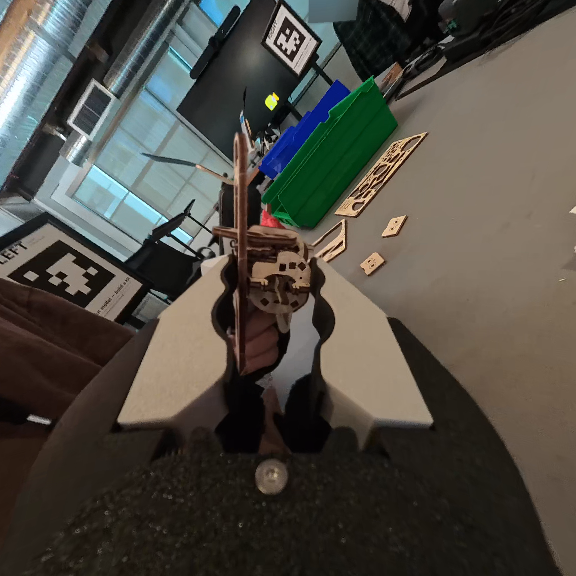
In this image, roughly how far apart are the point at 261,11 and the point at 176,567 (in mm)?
4464

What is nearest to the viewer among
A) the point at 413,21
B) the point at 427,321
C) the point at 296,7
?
the point at 427,321

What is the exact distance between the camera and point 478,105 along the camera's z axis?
37.0 cm

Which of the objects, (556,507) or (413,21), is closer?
(556,507)

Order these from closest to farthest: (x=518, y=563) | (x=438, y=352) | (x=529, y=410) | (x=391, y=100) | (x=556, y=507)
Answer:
(x=518, y=563) < (x=556, y=507) < (x=529, y=410) < (x=438, y=352) < (x=391, y=100)

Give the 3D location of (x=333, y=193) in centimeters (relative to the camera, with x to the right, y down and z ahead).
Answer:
(9.4, -19.2, 56.4)

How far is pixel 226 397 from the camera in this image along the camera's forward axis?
71mm

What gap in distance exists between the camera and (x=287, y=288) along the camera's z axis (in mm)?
143

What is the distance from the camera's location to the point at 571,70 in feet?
0.910

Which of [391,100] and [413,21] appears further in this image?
[413,21]

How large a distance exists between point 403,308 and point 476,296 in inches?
2.34

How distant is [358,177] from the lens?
556mm

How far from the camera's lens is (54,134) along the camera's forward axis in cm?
380.6

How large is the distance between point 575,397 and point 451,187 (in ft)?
0.795

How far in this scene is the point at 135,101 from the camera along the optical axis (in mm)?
4386

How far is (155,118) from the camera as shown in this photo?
14.834ft

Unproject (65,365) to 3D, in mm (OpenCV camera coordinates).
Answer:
(-224, 78, 263)

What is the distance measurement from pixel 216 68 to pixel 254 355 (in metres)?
4.126

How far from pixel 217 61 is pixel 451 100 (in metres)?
3.854

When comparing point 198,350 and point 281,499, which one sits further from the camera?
point 198,350

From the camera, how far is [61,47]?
8.062 feet

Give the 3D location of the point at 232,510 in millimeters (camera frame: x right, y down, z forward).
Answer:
(-9, 37, 45)

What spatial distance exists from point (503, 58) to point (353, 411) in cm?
55.7
